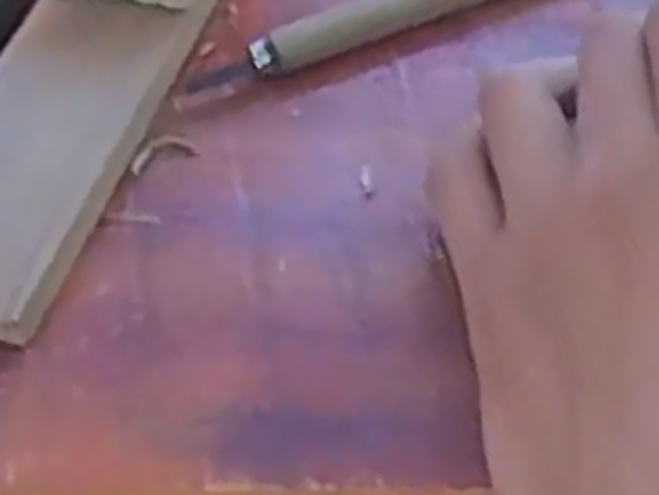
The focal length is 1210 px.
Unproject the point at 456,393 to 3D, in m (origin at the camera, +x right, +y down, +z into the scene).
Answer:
(0.029, 0.033, 0.278)

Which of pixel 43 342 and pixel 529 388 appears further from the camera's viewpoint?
pixel 43 342

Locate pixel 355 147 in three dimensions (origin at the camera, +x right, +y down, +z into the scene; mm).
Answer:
(7, -26, 319)

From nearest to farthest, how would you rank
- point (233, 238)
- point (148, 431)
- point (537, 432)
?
point (537, 432) → point (148, 431) → point (233, 238)

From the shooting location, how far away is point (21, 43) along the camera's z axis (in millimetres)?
335

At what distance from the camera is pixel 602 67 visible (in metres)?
0.272

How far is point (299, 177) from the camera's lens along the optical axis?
315 mm

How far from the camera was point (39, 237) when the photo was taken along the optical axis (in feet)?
0.984

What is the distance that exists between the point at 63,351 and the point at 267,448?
0.180 feet

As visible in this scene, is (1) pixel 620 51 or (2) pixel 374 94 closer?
(1) pixel 620 51

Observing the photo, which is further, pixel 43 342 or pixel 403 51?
pixel 403 51

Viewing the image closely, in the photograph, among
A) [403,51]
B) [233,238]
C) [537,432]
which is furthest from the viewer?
[403,51]

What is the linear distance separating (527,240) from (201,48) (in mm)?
126

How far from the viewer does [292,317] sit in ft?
0.949

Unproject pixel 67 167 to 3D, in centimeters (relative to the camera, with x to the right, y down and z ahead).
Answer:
(-6.6, -2.0, 31.3)

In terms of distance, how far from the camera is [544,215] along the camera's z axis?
0.261m

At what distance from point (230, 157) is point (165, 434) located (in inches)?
3.15

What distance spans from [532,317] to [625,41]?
0.229 ft

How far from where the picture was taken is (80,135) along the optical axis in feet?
1.046

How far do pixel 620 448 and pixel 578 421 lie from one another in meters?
0.012

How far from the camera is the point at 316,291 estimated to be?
29.3 centimetres

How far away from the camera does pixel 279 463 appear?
27.0cm
